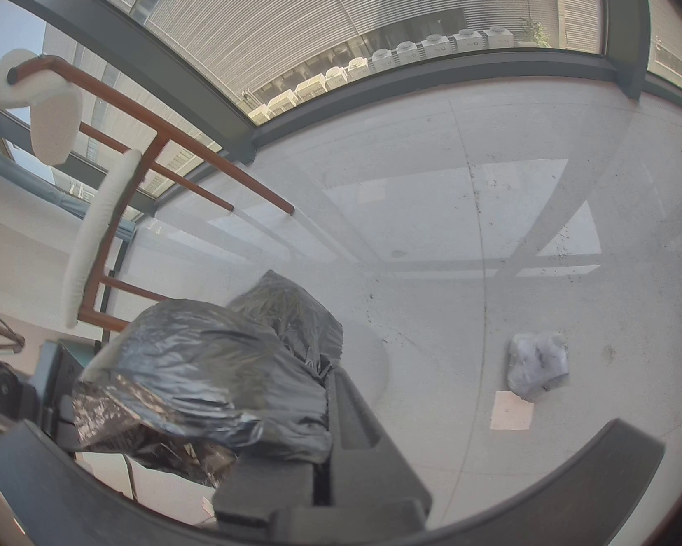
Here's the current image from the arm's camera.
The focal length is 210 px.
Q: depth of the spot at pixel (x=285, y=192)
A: 63.9 cm.
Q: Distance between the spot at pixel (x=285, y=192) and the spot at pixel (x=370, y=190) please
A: 29.6 cm.
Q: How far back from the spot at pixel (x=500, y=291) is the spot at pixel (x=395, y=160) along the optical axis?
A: 16.3 cm.
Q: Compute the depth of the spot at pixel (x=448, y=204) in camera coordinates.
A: 40.1 cm.
